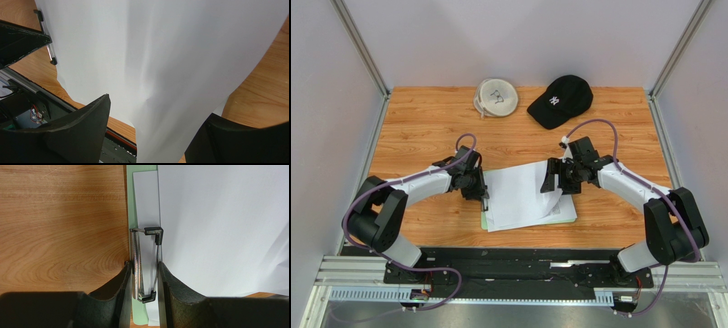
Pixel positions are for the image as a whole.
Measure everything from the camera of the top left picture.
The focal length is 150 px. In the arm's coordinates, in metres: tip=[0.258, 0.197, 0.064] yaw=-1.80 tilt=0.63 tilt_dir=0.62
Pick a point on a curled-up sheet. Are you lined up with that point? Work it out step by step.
Curled-up sheet: at (163, 68)
Where the gripper would land if lowered vertically: (161, 78)
Gap right in the image: about 0.002 m
Gap up in the image: about 0.015 m
Image right, in the arm's axes = (cos(yaw), sin(yaw)) = (cos(-1.80), sin(-1.80)) = (-0.227, -0.974)
Image up, in the arm's axes = (-sin(yaw), cos(yaw)) = (0.974, -0.227)
Move = gap right * image right + gap up * image up = 0.002 * (-0.227, -0.974) + 0.015 * (0.974, -0.227) = (0.014, -0.005) m
Goal = tip + move = (0.258, 0.197) + (0.014, -0.005) = (0.272, 0.192) m
Distance to move = sqrt(0.014^2 + (-0.005)^2) = 0.015 m
Lined up (within 0.02 m)? 0.015 < 0.02, so yes
